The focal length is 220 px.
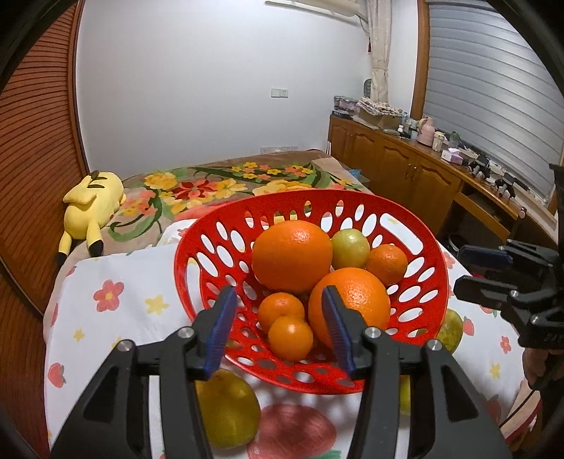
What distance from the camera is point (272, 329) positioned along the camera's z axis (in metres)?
0.171

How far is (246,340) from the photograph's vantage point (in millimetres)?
161

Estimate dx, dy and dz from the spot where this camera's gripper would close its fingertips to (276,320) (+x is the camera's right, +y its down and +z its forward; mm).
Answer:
(-2, 40, 50)

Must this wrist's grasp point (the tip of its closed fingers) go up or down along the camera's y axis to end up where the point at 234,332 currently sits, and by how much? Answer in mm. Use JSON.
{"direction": "down", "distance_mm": 44}

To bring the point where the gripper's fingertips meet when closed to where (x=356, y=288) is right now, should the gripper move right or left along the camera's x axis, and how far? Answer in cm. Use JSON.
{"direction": "right", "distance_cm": 6.4}

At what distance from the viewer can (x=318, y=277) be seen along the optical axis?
211mm

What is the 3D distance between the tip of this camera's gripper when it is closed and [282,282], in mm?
82

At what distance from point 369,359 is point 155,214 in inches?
38.48

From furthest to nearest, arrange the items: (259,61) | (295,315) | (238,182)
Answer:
(259,61) → (238,182) → (295,315)

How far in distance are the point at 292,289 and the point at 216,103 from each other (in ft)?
6.375

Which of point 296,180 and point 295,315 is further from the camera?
point 296,180

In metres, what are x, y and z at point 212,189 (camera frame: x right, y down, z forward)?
(-0.336, -0.227, 1.033)

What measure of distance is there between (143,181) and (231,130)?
109.0cm

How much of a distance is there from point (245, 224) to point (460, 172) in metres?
1.402

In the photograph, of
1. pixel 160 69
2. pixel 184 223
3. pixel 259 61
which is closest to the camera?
pixel 184 223

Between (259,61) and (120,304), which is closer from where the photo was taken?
(120,304)

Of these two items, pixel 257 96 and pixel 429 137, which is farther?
pixel 257 96

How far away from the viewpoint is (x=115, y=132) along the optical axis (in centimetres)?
137.1

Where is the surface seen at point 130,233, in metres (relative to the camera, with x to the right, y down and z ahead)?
(-0.578, -0.004, 0.700)

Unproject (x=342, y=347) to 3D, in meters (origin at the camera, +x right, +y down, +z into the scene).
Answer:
(0.026, 0.046, 0.078)

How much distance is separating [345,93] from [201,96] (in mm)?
1493

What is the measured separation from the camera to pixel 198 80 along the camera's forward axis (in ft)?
4.651

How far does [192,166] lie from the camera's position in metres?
1.220

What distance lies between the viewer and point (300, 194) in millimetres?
276

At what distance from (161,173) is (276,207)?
3.842 ft

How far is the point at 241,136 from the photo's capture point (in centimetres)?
190.4

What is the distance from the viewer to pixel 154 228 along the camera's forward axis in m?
0.765
